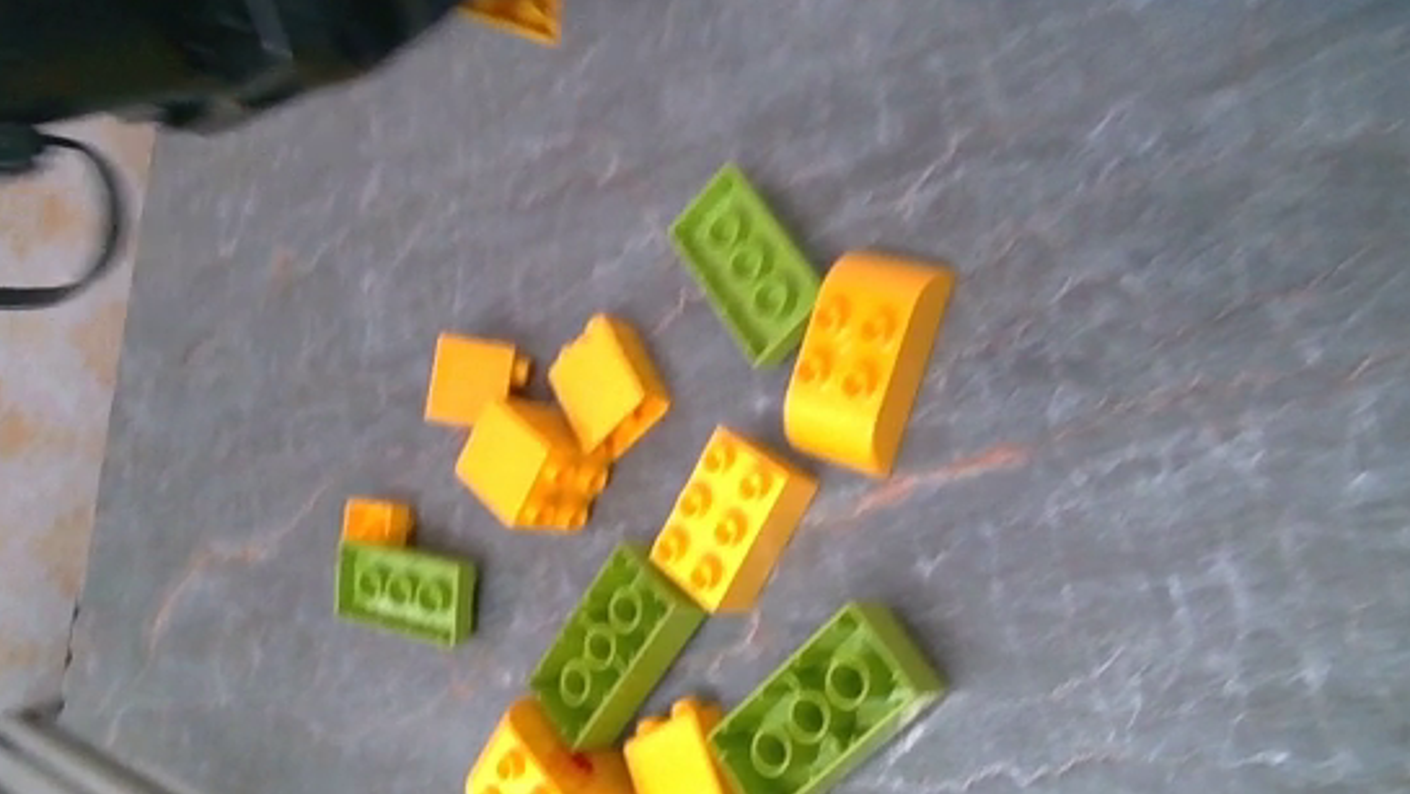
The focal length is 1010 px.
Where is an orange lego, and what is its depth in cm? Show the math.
Position in the image: (878, 316)
Endpoints: (830, 458), (896, 259)
Apparent span = √((896 − 830)² + (458 − 259)²) = 210 px
Real span ≈ 6.1 cm
Distance = focal length × real span / apparent span = 1010 × 6.1 / 210 = 29.3 cm
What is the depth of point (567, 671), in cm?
33.5
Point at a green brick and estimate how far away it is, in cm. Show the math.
Position in the image: (847, 691)
Endpoints: (780, 668), (863, 761)
Apparent span = √((863 − 780)² + (761 − 668)²) = 125 px
Real span ≈ 3.4 cm
Distance = focal length × real span / apparent span = 1010 × 3.4 / 125 = 27.5 cm
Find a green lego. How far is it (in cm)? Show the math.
Position in the image: (635, 619)
Endpoints: (566, 624), (654, 684)
Apparent span = √((654 − 566)² + (684 − 624)²) = 107 px
Real span ≈ 3.7 cm
Distance = focal length × real span / apparent span = 1010 × 3.7 / 107 = 34.9 cm
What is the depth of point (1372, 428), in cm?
23.0
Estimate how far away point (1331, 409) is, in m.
0.235
